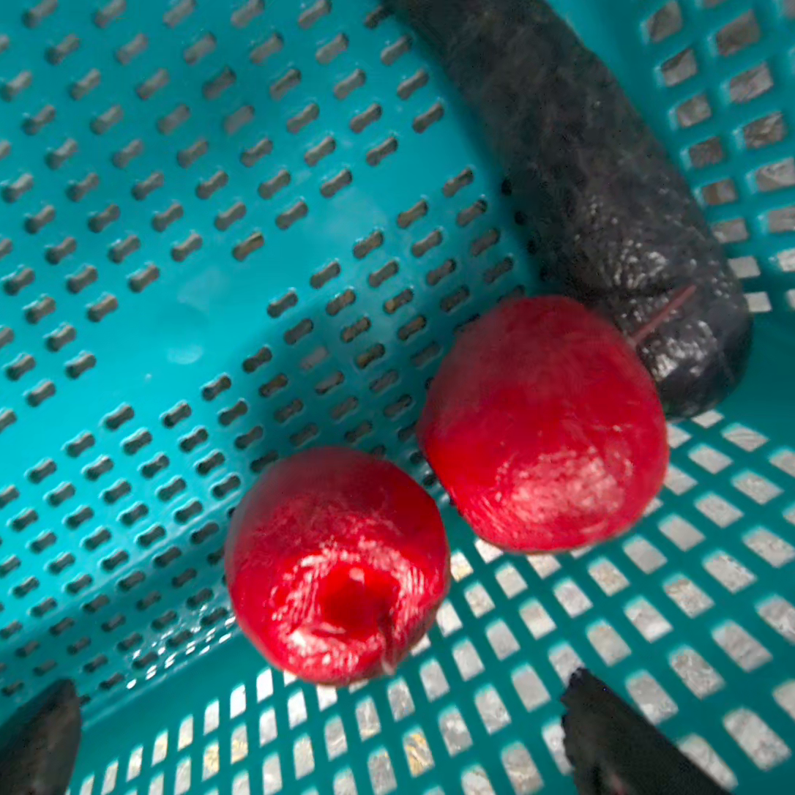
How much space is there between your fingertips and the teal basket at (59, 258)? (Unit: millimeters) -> 132 millimeters.
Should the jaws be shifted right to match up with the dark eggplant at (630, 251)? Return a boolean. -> True
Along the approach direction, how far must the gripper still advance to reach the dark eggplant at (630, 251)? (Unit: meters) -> 0.064 meters.
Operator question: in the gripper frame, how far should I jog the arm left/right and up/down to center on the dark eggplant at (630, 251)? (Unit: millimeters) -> Right by 77 millimeters and up by 69 millimeters.
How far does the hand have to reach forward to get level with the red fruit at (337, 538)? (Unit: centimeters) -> 3.2 centimeters.
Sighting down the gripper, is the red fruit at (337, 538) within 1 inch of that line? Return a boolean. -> True
